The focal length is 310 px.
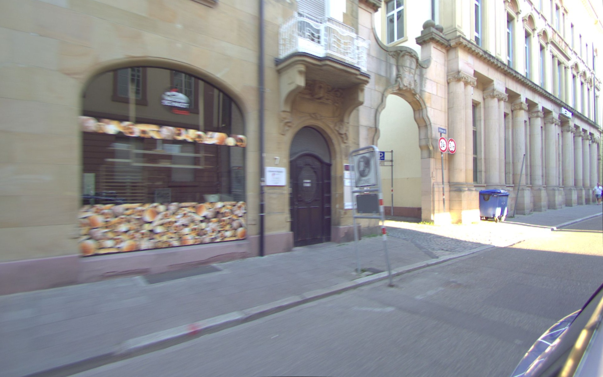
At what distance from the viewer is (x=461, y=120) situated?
496 inches

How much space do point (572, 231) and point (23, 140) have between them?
1523 centimetres

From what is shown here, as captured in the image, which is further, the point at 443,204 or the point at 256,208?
the point at 443,204

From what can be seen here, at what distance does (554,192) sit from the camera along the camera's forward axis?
2064 centimetres

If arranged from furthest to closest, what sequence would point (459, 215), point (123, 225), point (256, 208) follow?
point (459, 215) → point (256, 208) → point (123, 225)

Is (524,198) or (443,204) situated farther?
(524,198)

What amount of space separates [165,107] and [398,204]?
11.7 m

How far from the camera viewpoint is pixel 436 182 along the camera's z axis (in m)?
12.1

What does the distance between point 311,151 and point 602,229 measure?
35.8 feet

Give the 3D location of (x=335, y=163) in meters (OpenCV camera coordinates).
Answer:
(1.04, -0.55, 8.56)

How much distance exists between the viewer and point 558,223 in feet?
42.5

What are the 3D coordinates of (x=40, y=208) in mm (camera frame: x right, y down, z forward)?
(-3776, 329, 4580)

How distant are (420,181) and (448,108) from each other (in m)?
3.16

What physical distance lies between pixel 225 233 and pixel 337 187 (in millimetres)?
3343

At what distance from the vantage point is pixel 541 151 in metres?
18.9

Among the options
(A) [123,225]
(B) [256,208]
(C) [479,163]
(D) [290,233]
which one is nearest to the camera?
(A) [123,225]

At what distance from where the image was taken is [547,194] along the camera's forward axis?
18926mm

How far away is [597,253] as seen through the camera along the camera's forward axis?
23.3ft

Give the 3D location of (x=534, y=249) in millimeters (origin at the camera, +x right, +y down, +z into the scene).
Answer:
(5884, 1545, 7756)

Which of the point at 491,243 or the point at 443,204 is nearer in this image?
the point at 491,243

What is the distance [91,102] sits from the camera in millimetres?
8234

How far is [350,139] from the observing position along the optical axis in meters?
8.61

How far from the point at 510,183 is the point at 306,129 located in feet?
42.8
